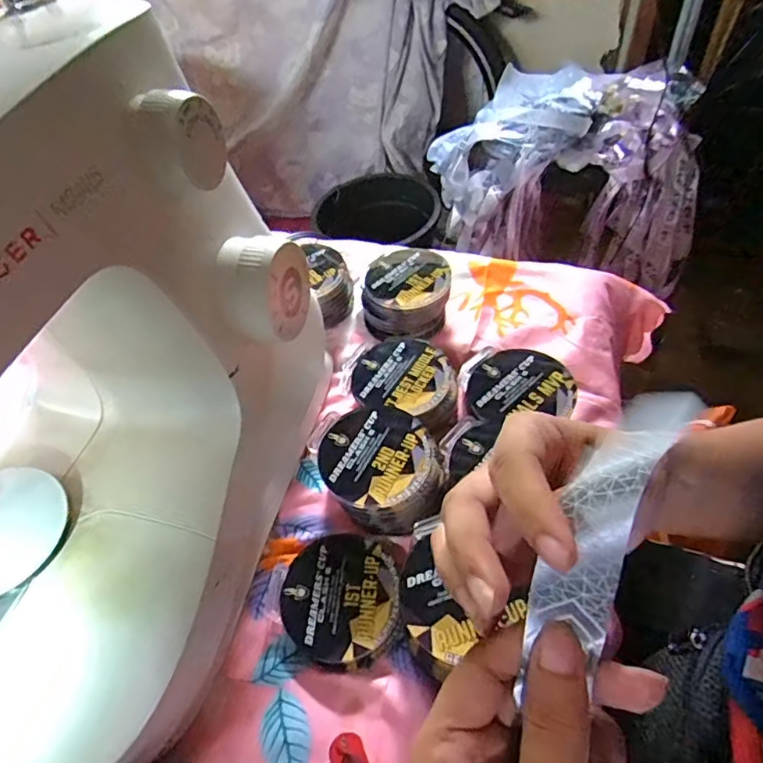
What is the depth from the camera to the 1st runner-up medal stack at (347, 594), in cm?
33.4
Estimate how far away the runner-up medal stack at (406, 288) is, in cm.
47.5
